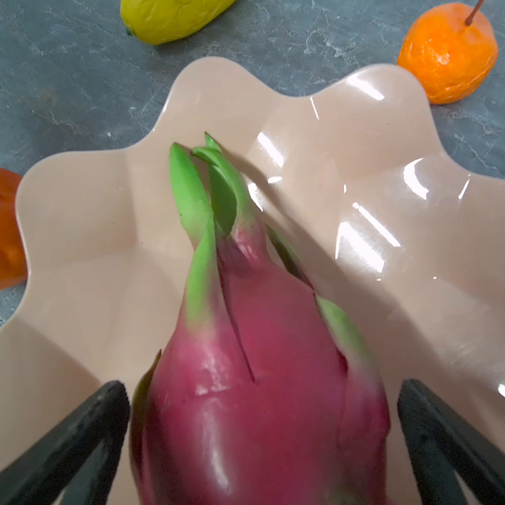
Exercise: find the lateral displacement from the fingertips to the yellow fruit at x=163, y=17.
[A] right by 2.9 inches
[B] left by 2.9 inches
B
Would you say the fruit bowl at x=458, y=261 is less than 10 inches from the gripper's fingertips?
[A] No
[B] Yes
B
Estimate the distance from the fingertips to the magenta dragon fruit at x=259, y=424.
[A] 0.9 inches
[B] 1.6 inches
A
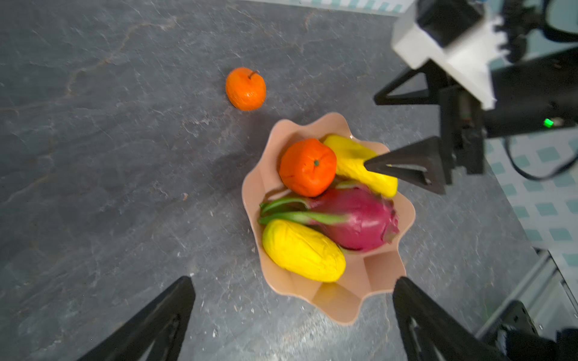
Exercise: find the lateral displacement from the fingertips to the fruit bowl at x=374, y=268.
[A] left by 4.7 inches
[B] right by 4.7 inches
B
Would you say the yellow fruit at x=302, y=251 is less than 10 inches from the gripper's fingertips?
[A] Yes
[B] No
A
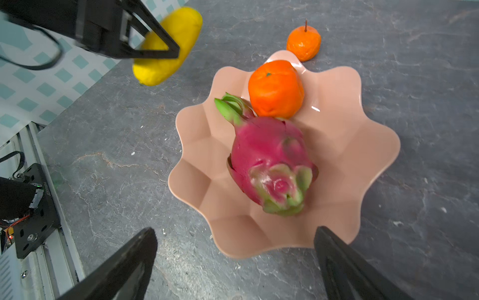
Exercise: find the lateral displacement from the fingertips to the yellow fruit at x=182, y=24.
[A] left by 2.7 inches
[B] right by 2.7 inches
A
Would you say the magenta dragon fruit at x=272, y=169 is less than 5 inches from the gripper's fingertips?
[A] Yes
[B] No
A
